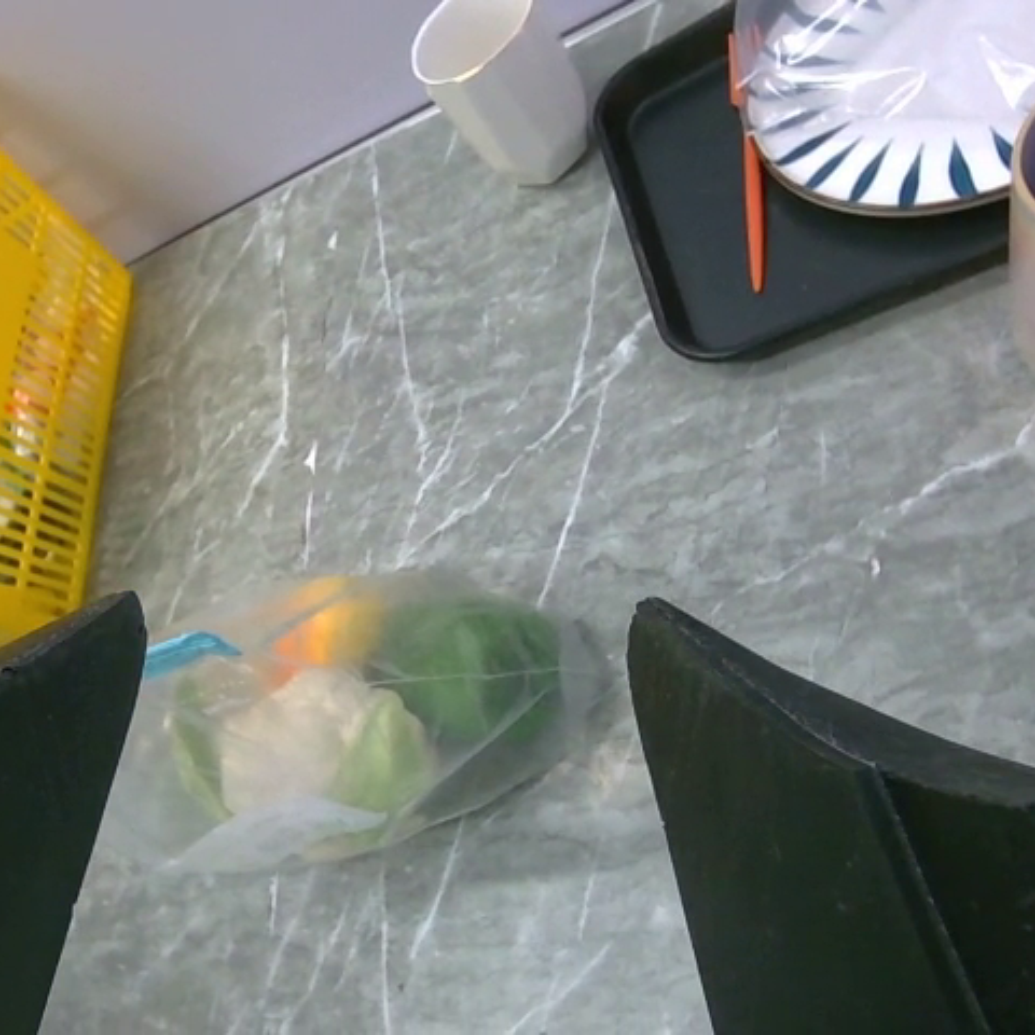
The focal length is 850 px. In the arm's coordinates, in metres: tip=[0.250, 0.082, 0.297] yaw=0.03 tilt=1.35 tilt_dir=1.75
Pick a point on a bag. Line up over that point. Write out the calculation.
Bag: at (328, 716)
Going straight down, the gripper lands at: (775, 790)
Gap right in the picture ~ -0.170 m
Gap up in the picture ~ 0.034 m
Picture right, in the arm's axes = (cos(yaw), sin(yaw)) = (cos(0.03), sin(0.03)) = (1.000, 0.030)
Picture up, in the arm's axes = (-sin(yaw), cos(yaw)) = (-0.030, 1.000)
Move = gap right * picture right + gap up * picture up = -0.170 * (1.000, 0.030) + 0.034 * (-0.030, 1.000) = (-0.171, 0.029) m
Goal = tip + move = (0.250, 0.082) + (-0.171, 0.029) = (0.079, 0.111) m
Distance to move = sqrt((-0.171)**2 + 0.029**2) = 0.173 m
Lined up before moving (within 0.02 m)? 0.173 >= 0.02, so no
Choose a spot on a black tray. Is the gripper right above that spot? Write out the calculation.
Black tray: at (839, 268)
Going straight down, the gripper lands at: (775, 790)
Gap right in the picture ~ 0.076 m
Gap up in the picture ~ 0.254 m
Picture right, in the arm's axes = (cos(yaw), sin(yaw)) = (cos(0.03), sin(0.03)) = (1.000, 0.030)
Picture up, in the arm's axes = (-sin(yaw), cos(yaw)) = (-0.030, 1.000)
Move = gap right * picture right + gap up * picture up = 0.076 * (1.000, 0.030) + 0.254 * (-0.030, 1.000) = (0.068, 0.256) m
Goal = tip + move = (0.250, 0.082) + (0.068, 0.256) = (0.318, 0.338) m
Distance to move = sqrt(0.068**2 + 0.256**2) = 0.265 m
Lined up (within 0.02 m)? 0.265 >= 0.02, so no
